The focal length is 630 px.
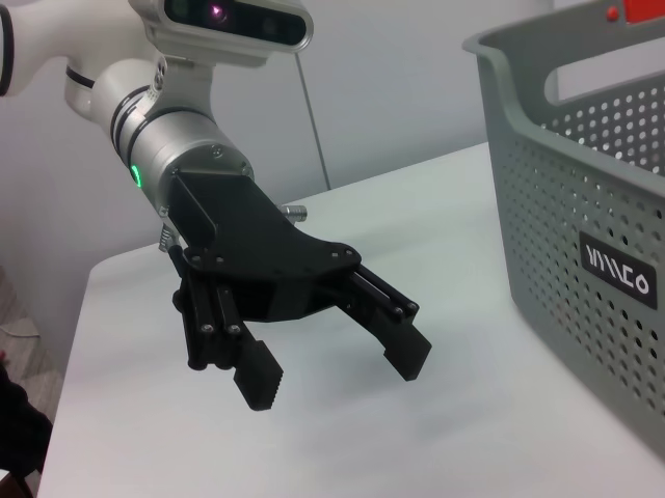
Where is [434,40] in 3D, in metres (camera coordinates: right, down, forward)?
(0.115, -0.254, 0.763)

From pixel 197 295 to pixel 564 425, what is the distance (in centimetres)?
22.2

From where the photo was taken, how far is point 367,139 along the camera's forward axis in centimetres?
79.0

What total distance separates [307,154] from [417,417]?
1.491ft

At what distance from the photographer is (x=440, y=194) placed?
679 mm

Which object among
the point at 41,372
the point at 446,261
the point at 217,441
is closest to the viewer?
the point at 217,441

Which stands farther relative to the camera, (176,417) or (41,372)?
(41,372)

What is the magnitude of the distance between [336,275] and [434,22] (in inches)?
21.36

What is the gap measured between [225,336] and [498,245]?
0.354 metres

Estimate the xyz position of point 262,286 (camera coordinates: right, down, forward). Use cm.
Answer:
(-3.5, 1.6, 28.7)

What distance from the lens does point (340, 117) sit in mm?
770

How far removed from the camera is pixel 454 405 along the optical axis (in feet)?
1.285

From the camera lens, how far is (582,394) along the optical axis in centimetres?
37.5

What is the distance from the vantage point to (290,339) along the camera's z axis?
497 millimetres

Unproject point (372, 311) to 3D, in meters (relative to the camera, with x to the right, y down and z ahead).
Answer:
(0.016, 0.029, 0.306)

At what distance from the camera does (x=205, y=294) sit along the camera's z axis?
0.274m

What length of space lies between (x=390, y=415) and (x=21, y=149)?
513 mm

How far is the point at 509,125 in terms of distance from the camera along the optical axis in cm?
35.0

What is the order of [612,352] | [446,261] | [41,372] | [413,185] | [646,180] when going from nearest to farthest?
[646,180] < [612,352] < [446,261] < [413,185] < [41,372]

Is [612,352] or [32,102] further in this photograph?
[32,102]

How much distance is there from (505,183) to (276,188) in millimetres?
424

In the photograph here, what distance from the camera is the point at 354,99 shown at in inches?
30.12

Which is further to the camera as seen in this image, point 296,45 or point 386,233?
point 386,233
